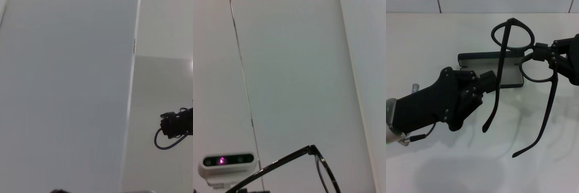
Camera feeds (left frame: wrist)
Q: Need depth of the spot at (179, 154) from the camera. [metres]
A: about 1.633 m
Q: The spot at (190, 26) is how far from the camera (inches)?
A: about 77.1 in
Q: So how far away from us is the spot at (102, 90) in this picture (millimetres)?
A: about 855 mm
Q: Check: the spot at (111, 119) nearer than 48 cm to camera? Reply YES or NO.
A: NO
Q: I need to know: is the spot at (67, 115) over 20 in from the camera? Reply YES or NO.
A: YES
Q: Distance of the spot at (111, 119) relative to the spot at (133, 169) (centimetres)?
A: about 85.5 cm
